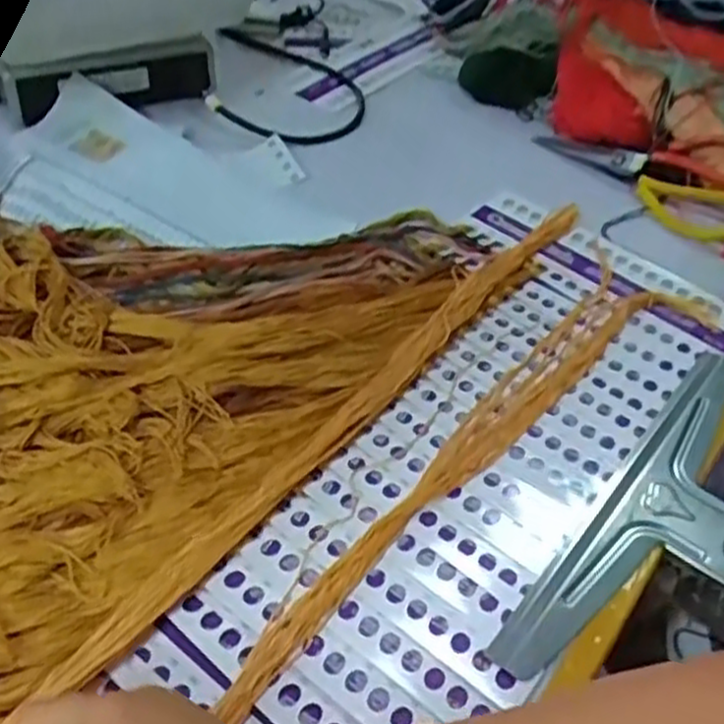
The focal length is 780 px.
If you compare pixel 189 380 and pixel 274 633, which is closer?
pixel 274 633

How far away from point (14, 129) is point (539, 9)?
1.671 ft

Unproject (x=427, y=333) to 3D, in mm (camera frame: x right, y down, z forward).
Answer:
(43, -19, 512)

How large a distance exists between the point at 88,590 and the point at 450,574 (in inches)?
7.25

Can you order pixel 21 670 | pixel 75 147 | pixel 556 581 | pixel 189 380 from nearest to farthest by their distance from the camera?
1. pixel 21 670
2. pixel 556 581
3. pixel 189 380
4. pixel 75 147

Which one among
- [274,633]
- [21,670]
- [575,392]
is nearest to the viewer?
[21,670]

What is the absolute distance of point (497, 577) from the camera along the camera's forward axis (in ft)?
1.364

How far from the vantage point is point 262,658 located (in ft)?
1.195

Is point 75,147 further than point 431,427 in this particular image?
Yes

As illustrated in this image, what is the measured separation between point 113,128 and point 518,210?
14.02 inches

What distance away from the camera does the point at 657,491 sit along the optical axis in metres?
0.466

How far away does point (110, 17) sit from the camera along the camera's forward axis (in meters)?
0.728

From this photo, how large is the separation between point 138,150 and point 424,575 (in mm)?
447

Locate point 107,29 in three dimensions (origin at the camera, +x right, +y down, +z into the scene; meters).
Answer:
(-0.242, -0.316, 0.737)

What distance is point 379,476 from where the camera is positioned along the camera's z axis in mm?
455

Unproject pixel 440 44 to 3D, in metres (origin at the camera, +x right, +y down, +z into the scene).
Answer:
(0.090, -0.363, 0.888)

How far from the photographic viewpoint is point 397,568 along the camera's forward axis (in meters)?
0.416

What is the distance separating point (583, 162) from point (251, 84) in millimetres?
341

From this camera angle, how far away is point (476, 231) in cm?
63.1

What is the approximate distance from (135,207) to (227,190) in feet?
0.317

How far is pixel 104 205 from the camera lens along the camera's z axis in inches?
23.97

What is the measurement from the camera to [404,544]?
426mm

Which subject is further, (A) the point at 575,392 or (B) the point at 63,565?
(A) the point at 575,392
